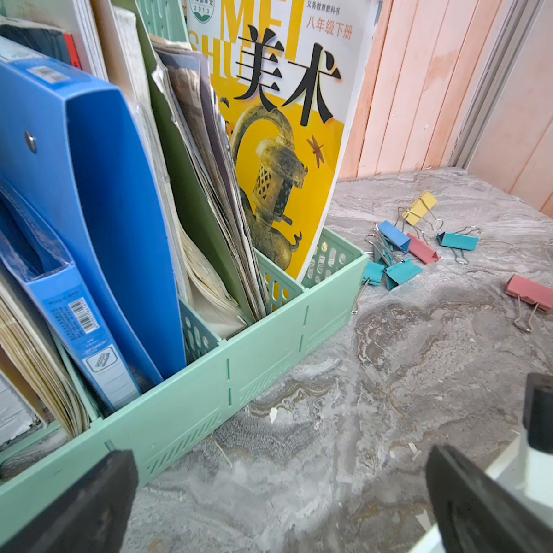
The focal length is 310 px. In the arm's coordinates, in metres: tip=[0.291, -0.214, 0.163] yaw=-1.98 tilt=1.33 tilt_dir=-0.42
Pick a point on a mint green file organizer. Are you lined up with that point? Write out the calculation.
Mint green file organizer: at (230, 365)
Going straight down, the gripper lands: below the image
Offset right in the image ≈ -0.030 m
Offset up in the image ≈ 0.089 m
Image right, in the arm's axes = (cos(yaw), sin(yaw)) = (cos(-1.98), sin(-1.98)) = (-0.398, -0.917)
Image up, in the arm's axes = (-sin(yaw), cos(yaw)) = (0.917, -0.398)
Move = offset right · image right + offset up · image up = -0.030 · (-0.398, -0.917) + 0.089 · (0.917, -0.398) = (0.094, -0.008) m
Goal = tip + move = (0.291, -0.214) + (0.094, -0.008) = (0.385, -0.222) m
Length of the move = √(0.094² + (-0.008)²) = 0.094 m
Lined up (within 0.02 m)? 0.094 ≥ 0.02, so no
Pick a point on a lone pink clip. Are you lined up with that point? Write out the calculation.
Lone pink clip: at (529, 293)
Going straight down, the gripper lands: below the image
Offset right in the image ≈ 0.324 m
Offset up in the image ≈ 0.250 m
Image right, in the arm's axes = (cos(yaw), sin(yaw)) = (cos(-1.98), sin(-1.98)) = (-0.398, -0.917)
Image up, in the arm's axes = (-sin(yaw), cos(yaw)) = (0.917, -0.398)
Move = offset right · image right + offset up · image up = 0.324 · (-0.398, -0.917) + 0.250 · (0.917, -0.398) = (0.100, -0.397) m
Goal = tip + move = (0.291, -0.214) + (0.100, -0.397) = (0.391, -0.611) m
Length of the move = √(0.100² + (-0.397)²) = 0.409 m
Lined up (within 0.02 m)? 0.409 ≥ 0.02, so no
